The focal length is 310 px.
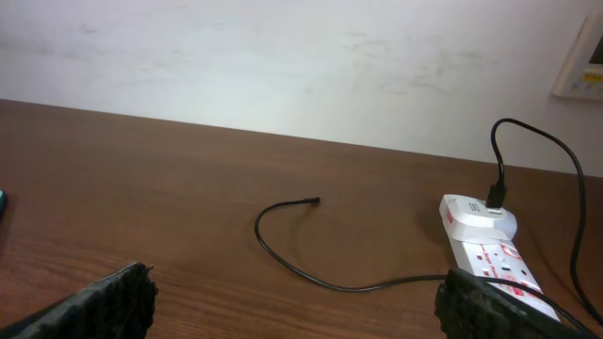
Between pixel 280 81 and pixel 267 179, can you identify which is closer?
pixel 267 179

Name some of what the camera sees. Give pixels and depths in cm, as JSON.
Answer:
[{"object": "socket", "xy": [490, 254], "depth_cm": 32.4}]

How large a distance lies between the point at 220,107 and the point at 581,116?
26.09 inches

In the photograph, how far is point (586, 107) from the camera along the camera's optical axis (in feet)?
1.695

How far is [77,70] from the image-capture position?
654 millimetres

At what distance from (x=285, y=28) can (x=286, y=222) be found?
354 mm

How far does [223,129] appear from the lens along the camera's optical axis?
65.1cm

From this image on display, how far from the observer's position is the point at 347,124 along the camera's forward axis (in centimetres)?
60.6

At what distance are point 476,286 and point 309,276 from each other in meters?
0.252

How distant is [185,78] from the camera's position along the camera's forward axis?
2.039 feet

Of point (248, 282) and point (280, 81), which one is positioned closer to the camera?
point (248, 282)

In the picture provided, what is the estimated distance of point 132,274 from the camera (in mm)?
85

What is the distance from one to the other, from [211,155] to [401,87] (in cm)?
36.4

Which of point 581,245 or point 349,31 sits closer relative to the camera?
point 581,245

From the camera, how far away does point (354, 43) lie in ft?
1.757

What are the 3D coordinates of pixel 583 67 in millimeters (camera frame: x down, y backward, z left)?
(-161, -481, -451)

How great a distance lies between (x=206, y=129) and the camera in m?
0.646

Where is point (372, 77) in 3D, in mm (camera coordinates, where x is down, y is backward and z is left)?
(-166, -556, -134)
